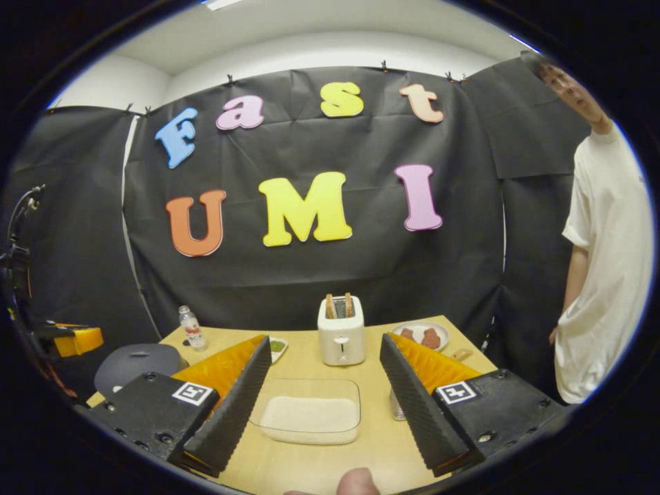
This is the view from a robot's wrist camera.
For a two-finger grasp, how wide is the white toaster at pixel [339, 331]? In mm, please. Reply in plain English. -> The white toaster at pixel [339, 331] measures 118 mm across.
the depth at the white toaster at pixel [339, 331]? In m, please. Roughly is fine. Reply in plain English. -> Relative to the camera, the white toaster at pixel [339, 331] sits at a depth of 0.53 m.
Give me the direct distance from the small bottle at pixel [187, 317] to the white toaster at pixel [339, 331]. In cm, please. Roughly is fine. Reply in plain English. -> The vector from the small bottle at pixel [187, 317] to the white toaster at pixel [339, 331] has a length of 49 cm.
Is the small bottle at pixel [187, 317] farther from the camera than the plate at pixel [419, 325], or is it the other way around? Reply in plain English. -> In this photo, of the small bottle at pixel [187, 317] and the plate at pixel [419, 325], the more distant one is the plate.
